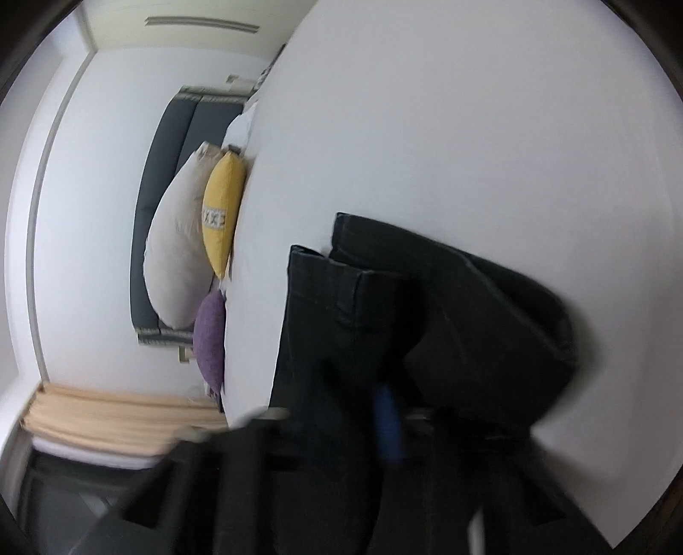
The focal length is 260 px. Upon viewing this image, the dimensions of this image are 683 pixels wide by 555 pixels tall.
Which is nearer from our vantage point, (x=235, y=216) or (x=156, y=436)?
(x=235, y=216)

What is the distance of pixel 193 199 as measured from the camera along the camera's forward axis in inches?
35.84

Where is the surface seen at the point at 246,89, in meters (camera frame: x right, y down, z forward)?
(-0.713, -1.501, 1.438)

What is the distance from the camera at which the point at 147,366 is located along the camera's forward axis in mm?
1681

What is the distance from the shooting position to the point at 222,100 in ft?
4.398

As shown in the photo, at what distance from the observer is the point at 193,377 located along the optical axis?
1930mm

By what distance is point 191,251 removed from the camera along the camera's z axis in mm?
1022

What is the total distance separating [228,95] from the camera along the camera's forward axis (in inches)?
53.62

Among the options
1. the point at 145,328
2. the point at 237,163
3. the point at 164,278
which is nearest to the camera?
the point at 237,163

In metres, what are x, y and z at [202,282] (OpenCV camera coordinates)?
(-0.664, -0.044, 1.122)

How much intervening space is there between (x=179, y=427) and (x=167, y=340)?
743mm

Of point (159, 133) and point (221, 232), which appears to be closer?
point (221, 232)

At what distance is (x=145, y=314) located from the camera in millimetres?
1450

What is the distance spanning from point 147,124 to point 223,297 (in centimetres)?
157.2

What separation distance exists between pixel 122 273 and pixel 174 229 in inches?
37.70

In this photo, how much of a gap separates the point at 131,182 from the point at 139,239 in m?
0.438

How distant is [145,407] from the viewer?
1625 millimetres

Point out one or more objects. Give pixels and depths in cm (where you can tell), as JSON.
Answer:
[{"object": "pants", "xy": [384, 320]}, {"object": "dark headboard", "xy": [149, 213], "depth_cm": 134.2}, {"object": "white pillow", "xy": [179, 255], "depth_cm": 101.8}]
